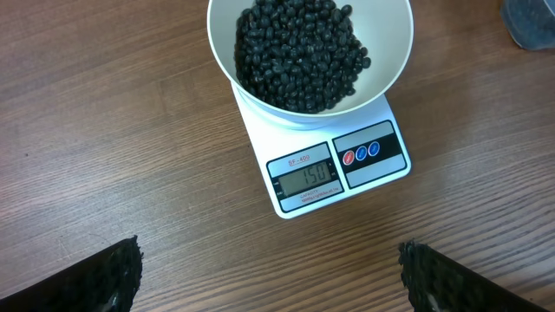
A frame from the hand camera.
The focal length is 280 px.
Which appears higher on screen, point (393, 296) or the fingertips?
The fingertips.

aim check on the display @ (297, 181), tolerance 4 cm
Nope.

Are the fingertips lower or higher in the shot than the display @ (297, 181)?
Lower.

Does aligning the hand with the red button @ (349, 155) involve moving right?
Yep.

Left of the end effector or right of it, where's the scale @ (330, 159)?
Right.

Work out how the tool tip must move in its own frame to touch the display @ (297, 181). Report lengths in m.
0.020 m right, 0.077 m down, 0.177 m forward.

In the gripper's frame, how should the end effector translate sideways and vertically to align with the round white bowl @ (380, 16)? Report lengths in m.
0.096 m right, 0.075 m up.

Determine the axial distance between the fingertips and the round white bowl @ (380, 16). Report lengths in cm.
22.3 cm.

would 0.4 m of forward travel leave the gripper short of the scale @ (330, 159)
Nope.

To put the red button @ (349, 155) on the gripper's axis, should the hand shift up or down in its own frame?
Down.

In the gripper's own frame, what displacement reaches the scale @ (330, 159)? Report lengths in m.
0.055 m right, 0.058 m down, 0.190 m forward.

